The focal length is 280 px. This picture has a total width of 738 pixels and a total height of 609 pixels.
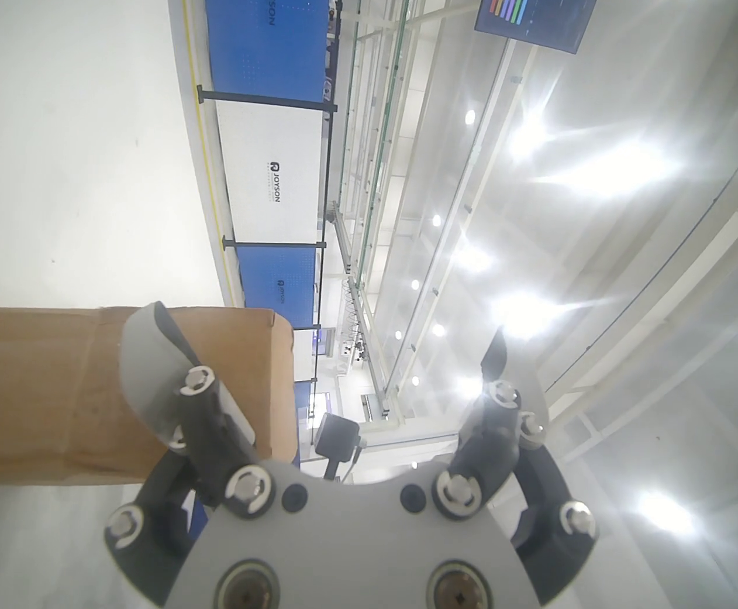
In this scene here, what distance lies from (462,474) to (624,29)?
187.89 inches

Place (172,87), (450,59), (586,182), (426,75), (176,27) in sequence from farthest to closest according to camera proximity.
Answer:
(426,75) → (450,59) → (586,182) → (176,27) → (172,87)

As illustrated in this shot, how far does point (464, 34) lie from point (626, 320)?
15.744ft

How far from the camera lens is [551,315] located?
4.63m

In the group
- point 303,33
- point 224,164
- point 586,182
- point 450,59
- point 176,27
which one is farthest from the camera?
point 450,59

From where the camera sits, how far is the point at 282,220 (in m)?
3.10

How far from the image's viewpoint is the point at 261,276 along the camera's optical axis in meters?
3.51

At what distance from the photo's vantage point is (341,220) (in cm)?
618.9

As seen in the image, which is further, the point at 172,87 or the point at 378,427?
the point at 378,427

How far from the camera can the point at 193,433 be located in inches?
2.77

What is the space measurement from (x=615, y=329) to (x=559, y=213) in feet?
6.42

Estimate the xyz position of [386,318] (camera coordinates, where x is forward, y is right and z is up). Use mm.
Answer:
(7004, 442, -346)

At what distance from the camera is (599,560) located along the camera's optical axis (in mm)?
3929

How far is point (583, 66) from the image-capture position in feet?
9.95

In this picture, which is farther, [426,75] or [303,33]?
[426,75]

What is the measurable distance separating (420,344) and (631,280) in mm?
3692

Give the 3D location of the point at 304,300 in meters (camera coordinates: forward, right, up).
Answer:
(3.831, -0.879, 0.057)

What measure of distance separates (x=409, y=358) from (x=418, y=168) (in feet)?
13.19

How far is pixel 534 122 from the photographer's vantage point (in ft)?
12.00

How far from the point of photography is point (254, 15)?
6.702 feet

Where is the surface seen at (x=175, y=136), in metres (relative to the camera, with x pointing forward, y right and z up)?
(0.388, -0.287, 0.249)

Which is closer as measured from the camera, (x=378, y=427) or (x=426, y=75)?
(x=426, y=75)

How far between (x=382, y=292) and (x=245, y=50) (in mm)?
5293
